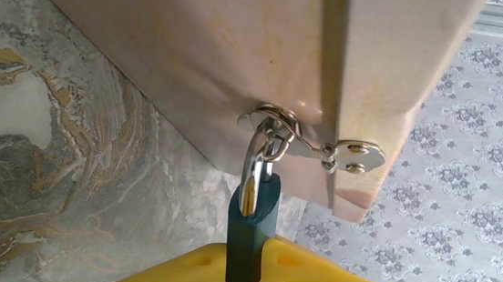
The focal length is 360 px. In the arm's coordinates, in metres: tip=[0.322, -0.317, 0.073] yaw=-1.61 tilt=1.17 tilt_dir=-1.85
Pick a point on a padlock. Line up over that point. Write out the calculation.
Padlock: at (250, 224)
Where the gripper would land: (75, 196)
Offset right in the image ≈ -0.001 m
Offset up in the image ≈ 0.019 m (as if seen from straight overhead; perspective puts the point's pixel below the landing spot)
Image right, in the arm's axes = (cos(yaw), sin(yaw)) = (cos(-1.61), sin(-1.61)) = (-0.039, -0.999)
Image up, in the arm's axes = (-sin(yaw), cos(yaw)) = (0.999, -0.039)
Move = offset right * image right + offset up * image up = -0.001 * (-0.039, -0.999) + 0.019 * (0.999, -0.039) = (0.019, 0.000) m
New position = tip + move = (0.322, -0.317) + (0.019, 0.000) = (0.341, -0.317) m
Length of the move = sqrt(0.019^2 + 0.000^2) = 0.019 m
Lined up before moving (within 0.02 m)? 0.019 < 0.02, so yes
